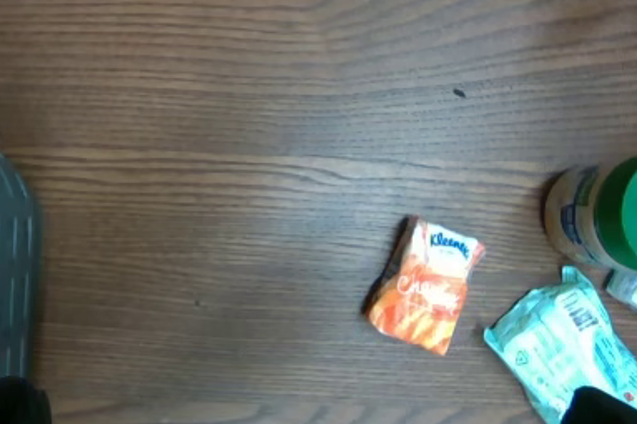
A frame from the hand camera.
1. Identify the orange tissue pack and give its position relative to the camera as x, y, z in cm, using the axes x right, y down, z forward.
(7.2, 4.3, 32.6)
